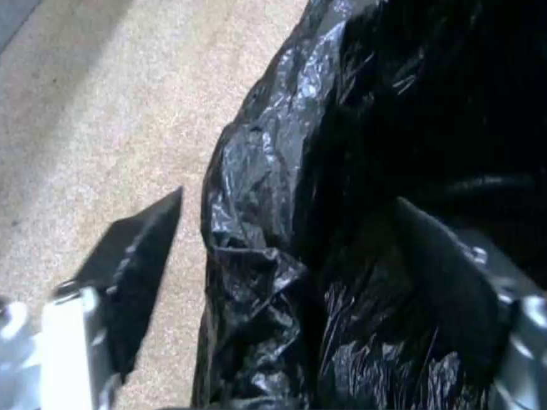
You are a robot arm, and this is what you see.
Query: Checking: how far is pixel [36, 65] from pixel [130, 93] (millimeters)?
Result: Estimated: 138 mm.
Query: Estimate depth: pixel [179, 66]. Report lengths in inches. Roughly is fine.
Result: About 17 in from the camera.
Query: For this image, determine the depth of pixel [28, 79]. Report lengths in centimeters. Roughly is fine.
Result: Close to 40 cm.
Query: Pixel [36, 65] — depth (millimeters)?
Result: I'd estimate 407 mm.
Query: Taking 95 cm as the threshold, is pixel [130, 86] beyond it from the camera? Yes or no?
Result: no
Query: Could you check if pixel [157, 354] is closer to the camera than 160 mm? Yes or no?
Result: no
